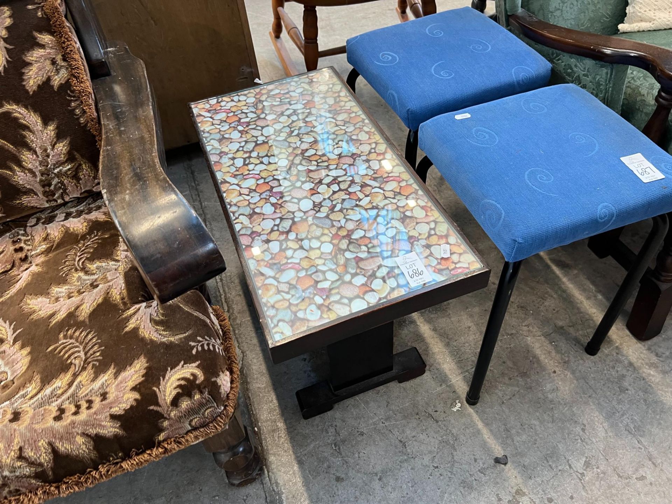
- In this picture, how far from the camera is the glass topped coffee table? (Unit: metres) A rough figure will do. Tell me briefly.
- Looks like 1.2 meters.
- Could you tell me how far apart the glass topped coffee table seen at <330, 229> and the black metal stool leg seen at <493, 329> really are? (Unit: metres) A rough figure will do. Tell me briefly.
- The distance is about 0.4 meters.
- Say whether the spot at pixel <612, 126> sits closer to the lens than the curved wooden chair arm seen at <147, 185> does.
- No
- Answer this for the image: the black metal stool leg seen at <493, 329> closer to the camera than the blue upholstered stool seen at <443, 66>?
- Yes
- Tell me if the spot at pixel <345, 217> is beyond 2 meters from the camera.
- No
